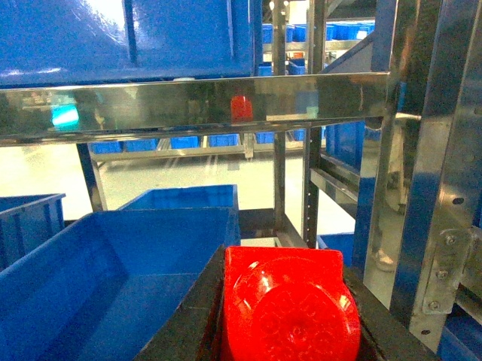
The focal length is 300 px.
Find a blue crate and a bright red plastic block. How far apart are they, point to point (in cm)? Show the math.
Blue crate: at (31, 218), depth ≈ 93.6 cm
Bright red plastic block: at (290, 307), depth ≈ 6.6 cm
Offset across the image ≈ 68.5 cm
Depth offset = 93.6 - 6.6 = 87.0 cm
Distance = √(offset across the image² + depth offset²) = √(68.5² + 87.0²) = 110.7 cm
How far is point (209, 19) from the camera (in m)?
0.29
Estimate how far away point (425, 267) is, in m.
0.38
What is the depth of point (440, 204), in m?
0.34
